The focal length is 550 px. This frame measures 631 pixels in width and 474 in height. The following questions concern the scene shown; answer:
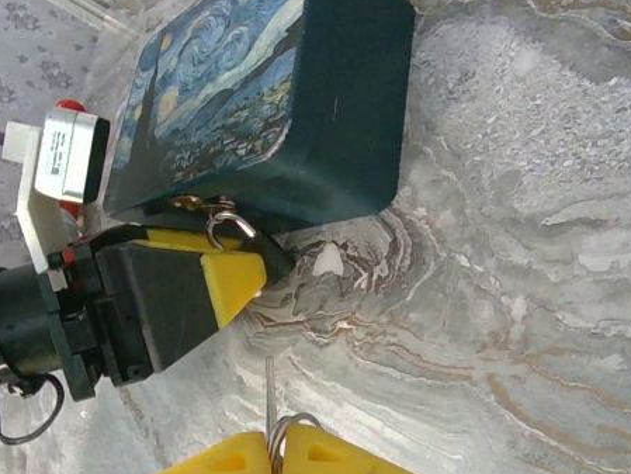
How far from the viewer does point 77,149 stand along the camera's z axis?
240mm

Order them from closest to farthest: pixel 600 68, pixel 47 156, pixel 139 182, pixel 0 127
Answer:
1. pixel 600 68
2. pixel 47 156
3. pixel 139 182
4. pixel 0 127

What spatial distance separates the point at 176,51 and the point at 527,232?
0.731ft

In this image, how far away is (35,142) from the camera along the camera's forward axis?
0.777 feet

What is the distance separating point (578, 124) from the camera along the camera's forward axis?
0.21 m

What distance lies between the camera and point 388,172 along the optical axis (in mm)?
265

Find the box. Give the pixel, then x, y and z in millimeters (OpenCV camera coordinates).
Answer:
(281,99), at (-14, -55, 223)

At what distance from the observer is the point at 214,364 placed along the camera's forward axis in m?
0.33

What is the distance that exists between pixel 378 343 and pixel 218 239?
0.328 feet

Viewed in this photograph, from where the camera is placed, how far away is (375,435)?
0.23m

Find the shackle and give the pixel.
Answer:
(226, 217)

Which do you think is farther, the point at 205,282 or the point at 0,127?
the point at 0,127

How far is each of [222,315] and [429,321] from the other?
9.1 cm

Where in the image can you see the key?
(270,394)

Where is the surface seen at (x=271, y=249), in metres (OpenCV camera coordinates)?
(-0.023, 0.007, 0.285)

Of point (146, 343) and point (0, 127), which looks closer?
point (146, 343)

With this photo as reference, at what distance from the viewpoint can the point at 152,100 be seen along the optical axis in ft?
1.07

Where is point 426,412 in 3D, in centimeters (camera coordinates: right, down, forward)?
(4.4, 7.0, 21.9)

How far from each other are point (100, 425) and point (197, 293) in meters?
0.23

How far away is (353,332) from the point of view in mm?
259
